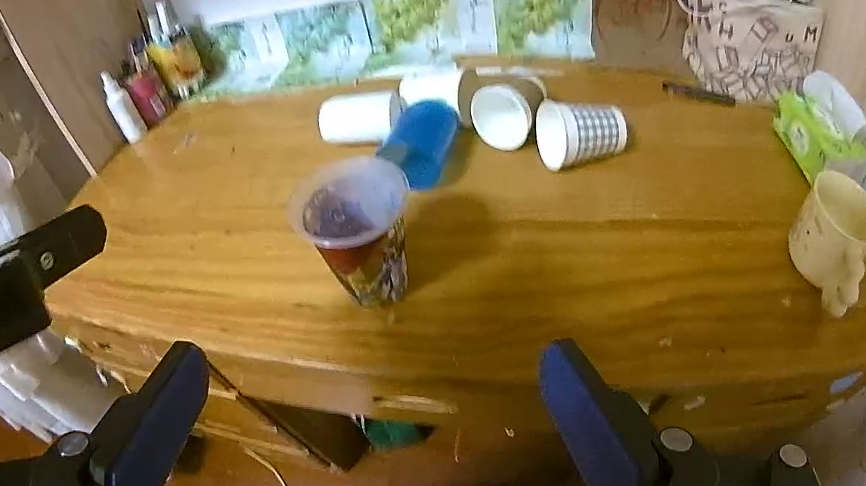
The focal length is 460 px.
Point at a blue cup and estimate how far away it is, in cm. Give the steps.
Position in the image: (421, 144)
Opposite edges: (394, 124), (449, 157)
Apparent size = √((449 − 394)² + (157 − 124)²) = 64 px
Physical size ≈ 6.9 cm
Distance = focal length × physical size ÷ apparent size = 460 × 6.9 ÷ 64 = 49.6 cm
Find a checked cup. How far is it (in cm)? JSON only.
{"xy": [580, 133], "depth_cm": 42.3}
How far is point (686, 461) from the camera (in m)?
0.064
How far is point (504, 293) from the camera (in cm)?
38.1
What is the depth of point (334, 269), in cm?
35.4
